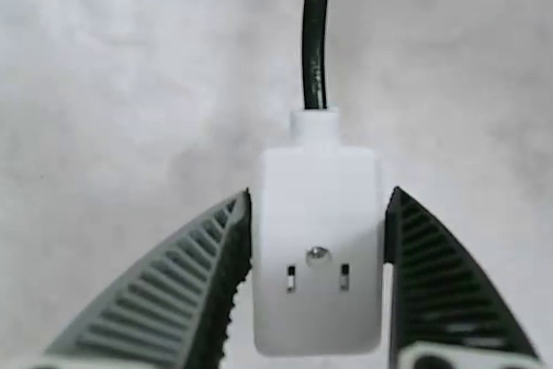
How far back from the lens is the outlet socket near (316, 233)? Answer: 4.5 in.
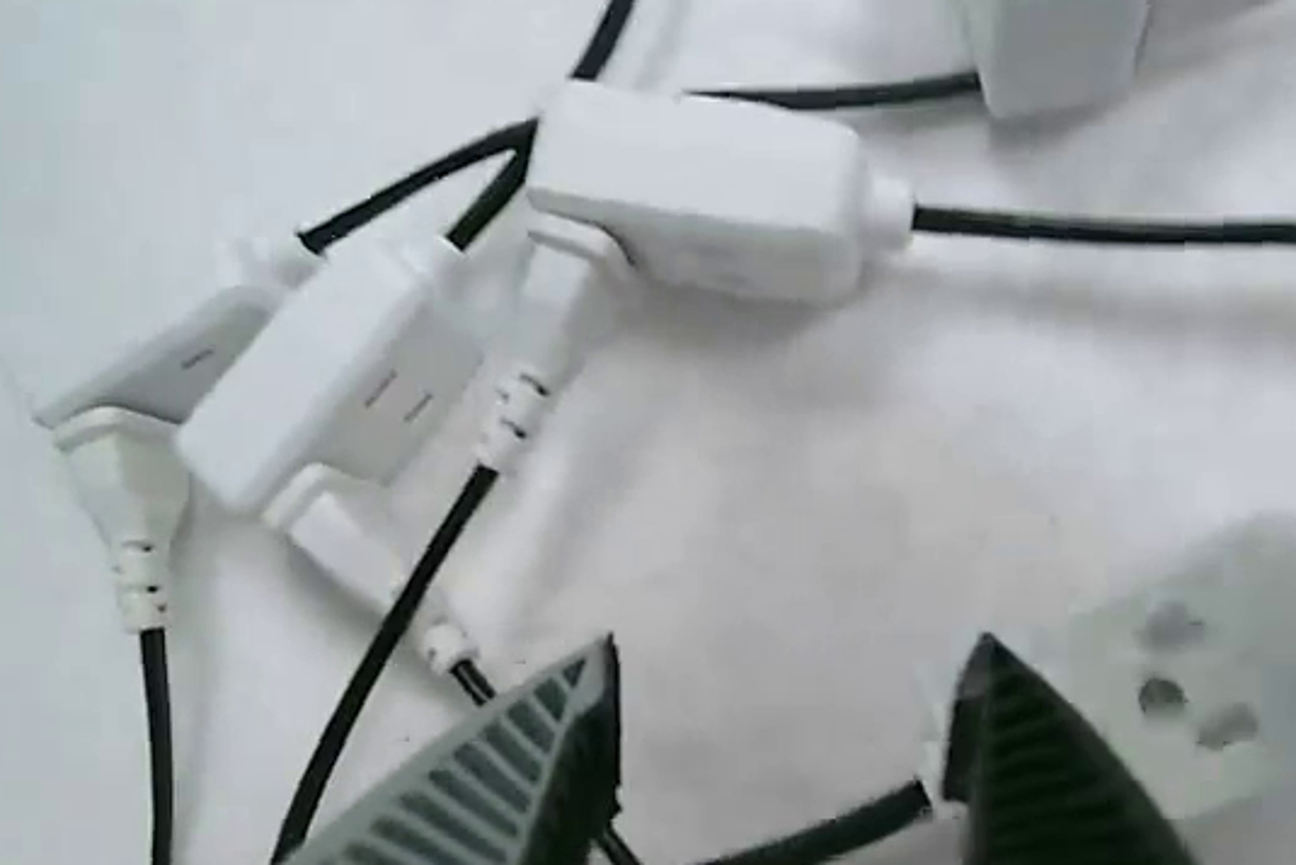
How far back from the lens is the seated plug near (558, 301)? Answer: 6.0 in.
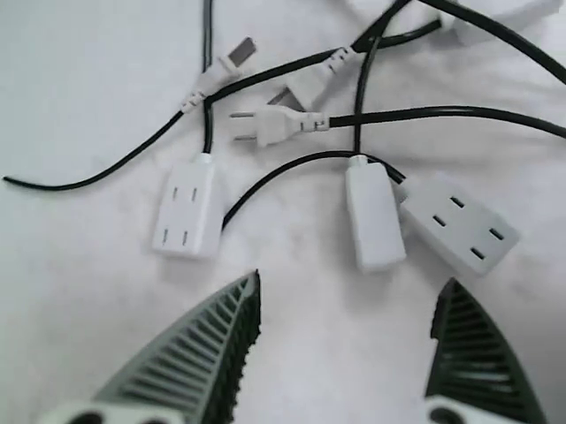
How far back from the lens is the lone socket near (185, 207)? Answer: 7.4 in.
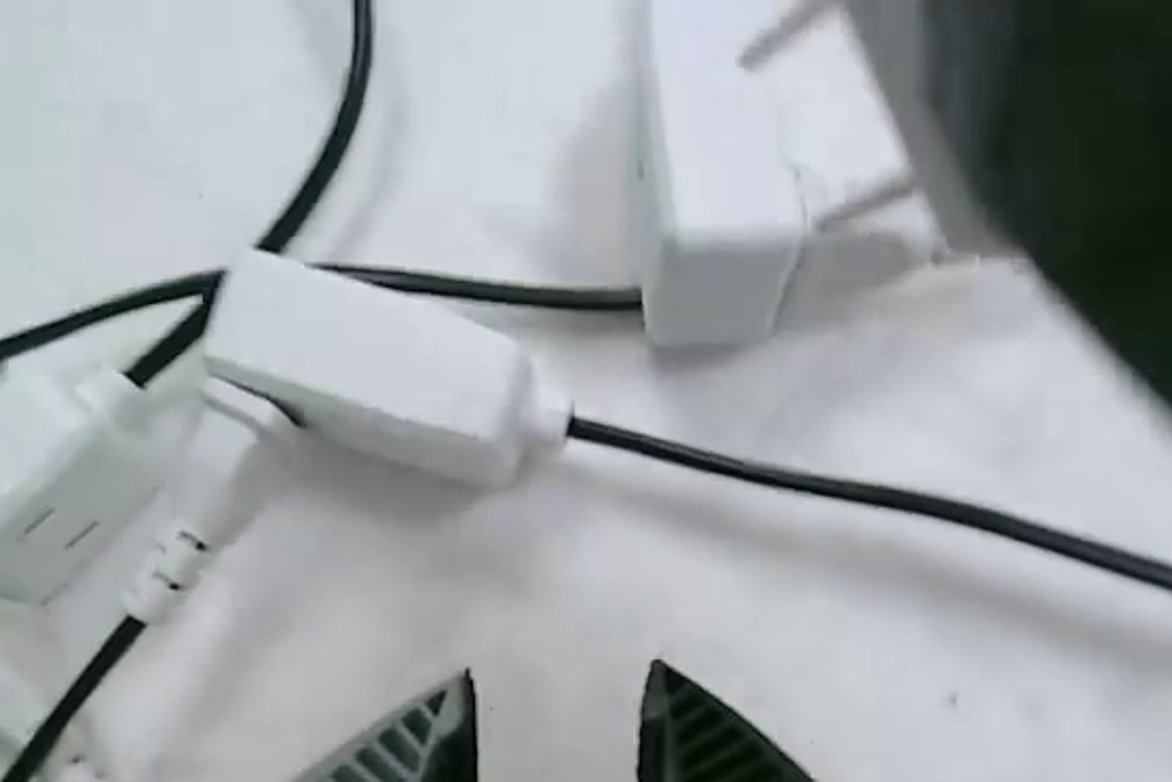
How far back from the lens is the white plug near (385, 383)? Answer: 5.1 in.
